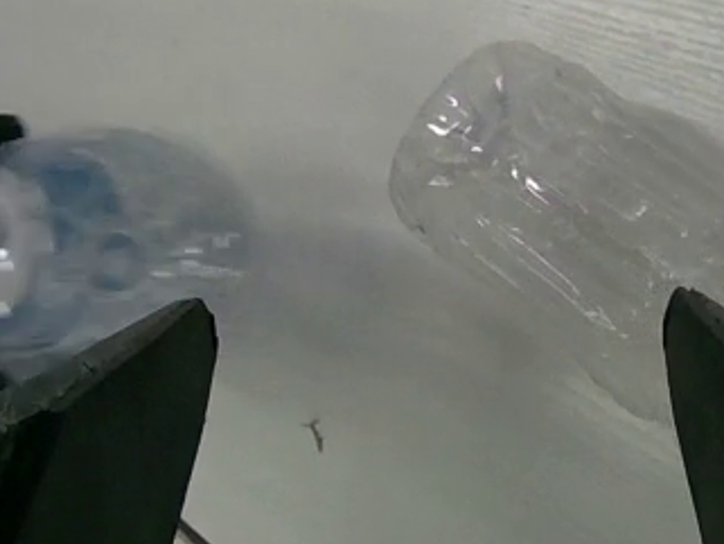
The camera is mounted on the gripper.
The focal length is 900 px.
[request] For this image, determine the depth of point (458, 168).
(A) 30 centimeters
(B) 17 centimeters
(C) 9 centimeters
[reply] A
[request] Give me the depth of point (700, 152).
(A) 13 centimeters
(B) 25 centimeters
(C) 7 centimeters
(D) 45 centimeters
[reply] B
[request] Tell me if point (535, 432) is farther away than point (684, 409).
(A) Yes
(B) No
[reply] A
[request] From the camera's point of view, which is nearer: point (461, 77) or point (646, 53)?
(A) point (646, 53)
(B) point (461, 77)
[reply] A
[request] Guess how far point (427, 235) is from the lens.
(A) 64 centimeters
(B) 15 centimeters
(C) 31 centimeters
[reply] C
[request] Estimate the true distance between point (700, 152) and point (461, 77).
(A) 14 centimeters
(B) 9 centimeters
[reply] B
